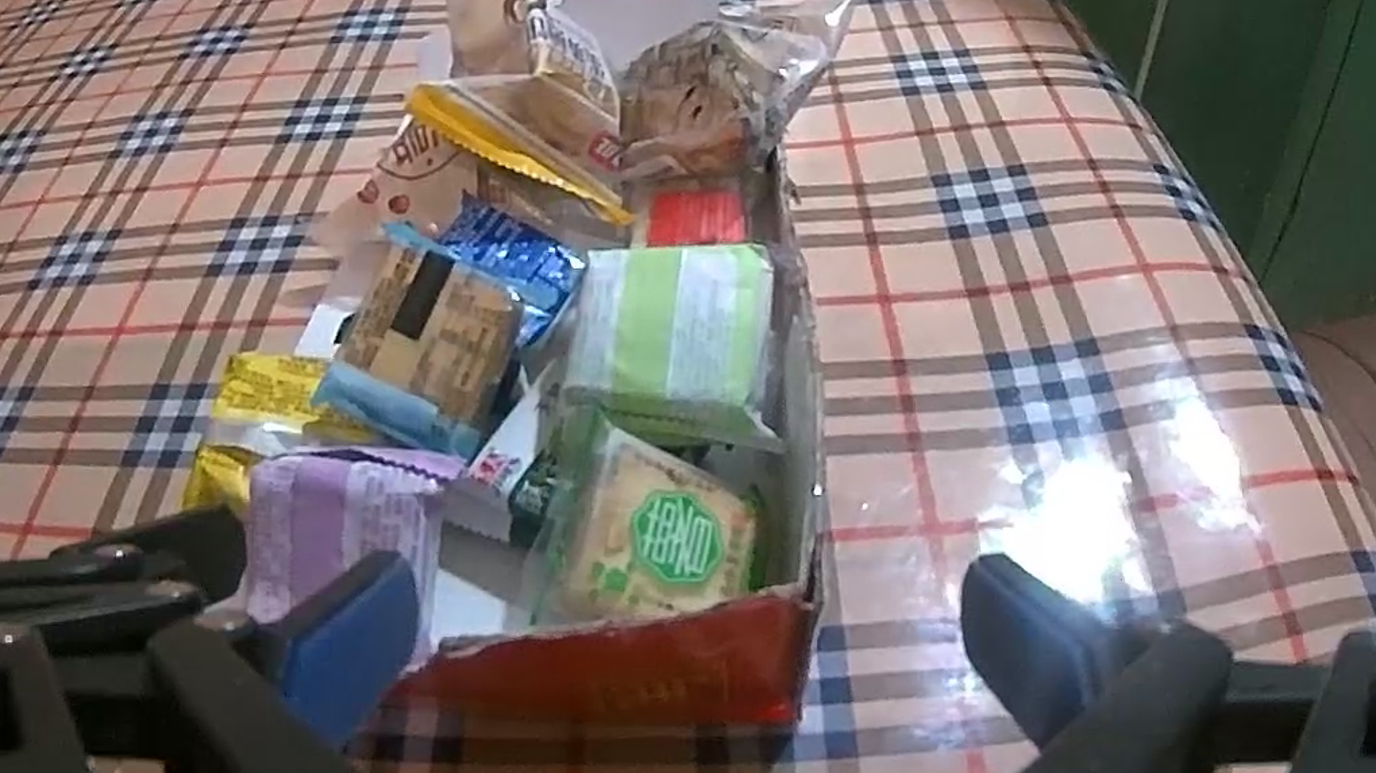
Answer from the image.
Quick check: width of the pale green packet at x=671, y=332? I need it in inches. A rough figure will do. 2 in
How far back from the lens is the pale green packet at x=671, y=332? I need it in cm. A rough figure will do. 27 cm
